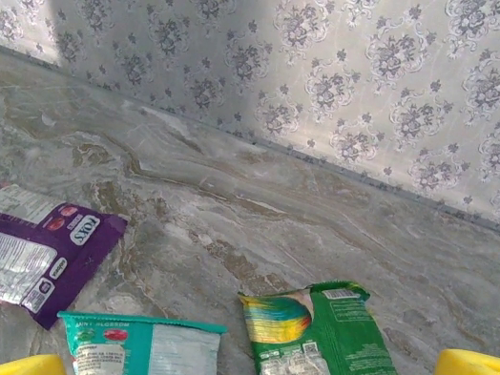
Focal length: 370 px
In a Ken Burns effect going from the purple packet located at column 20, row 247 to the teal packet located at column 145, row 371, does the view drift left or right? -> right
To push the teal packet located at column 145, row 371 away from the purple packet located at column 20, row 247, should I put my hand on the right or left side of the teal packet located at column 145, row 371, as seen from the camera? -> left
